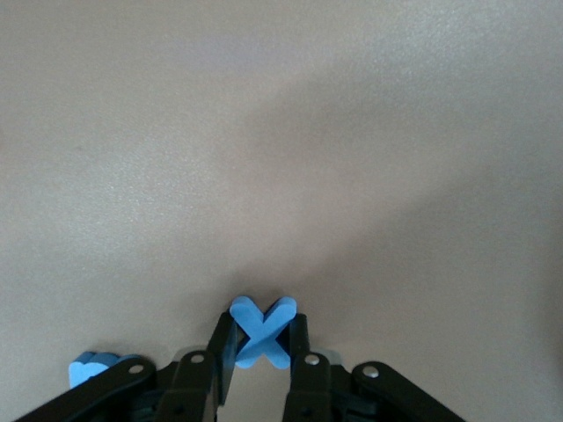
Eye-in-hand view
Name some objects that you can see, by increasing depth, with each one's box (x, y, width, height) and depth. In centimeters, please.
blue foam piece: [230, 296, 66, 73], 14.8 cm
blue foam piece: [69, 352, 66, 37], 15.6 cm

